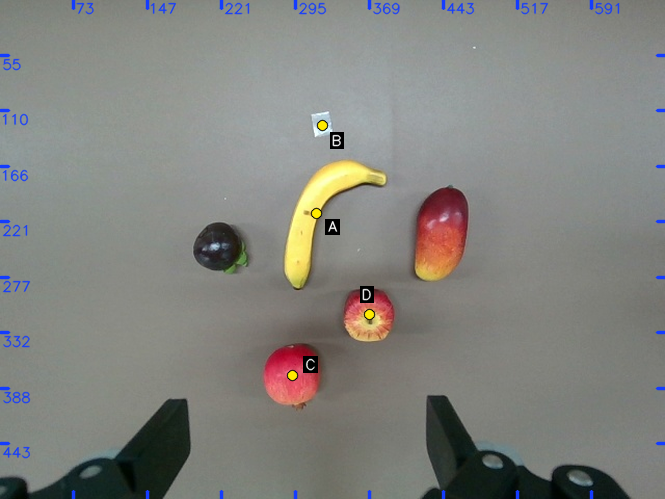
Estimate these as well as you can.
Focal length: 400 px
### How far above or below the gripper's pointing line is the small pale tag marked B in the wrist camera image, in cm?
Approximately 19.8 centimeters up.

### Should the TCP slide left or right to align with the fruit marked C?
Left for the fruit marked C.

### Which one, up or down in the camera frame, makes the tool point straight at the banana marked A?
Should be up.

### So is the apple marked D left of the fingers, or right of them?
Easy: right.

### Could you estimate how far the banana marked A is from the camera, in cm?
Its depth is about 51.5 centimeters.

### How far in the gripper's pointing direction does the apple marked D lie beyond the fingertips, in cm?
33.8 centimeters along the approach axis.

